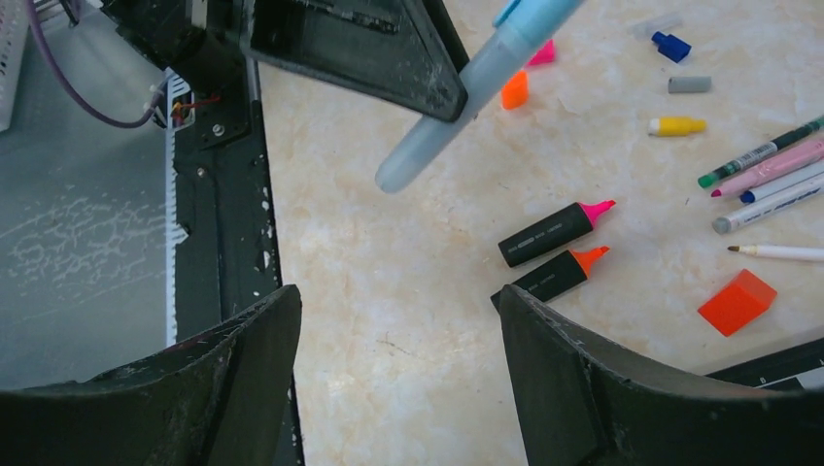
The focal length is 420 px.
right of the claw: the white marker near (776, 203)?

Yes.

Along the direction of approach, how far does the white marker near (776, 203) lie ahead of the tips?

Around 5.3 in.

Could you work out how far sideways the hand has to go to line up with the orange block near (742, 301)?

9.1 in to the right.

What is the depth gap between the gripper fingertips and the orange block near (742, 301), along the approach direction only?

Around 2.7 in.

